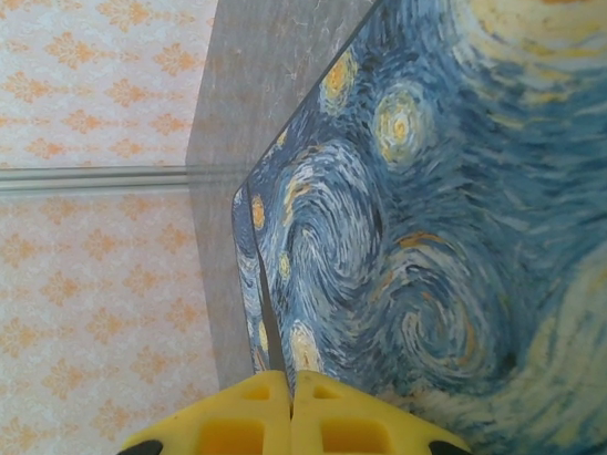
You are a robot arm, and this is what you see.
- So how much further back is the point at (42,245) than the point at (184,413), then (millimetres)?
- 630 mm
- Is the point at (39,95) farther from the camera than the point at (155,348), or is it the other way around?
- The point at (155,348)
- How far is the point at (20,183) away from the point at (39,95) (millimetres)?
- 204 mm
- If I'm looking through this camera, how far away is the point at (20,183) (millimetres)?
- 708 mm
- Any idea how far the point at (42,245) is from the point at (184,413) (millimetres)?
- 753 mm
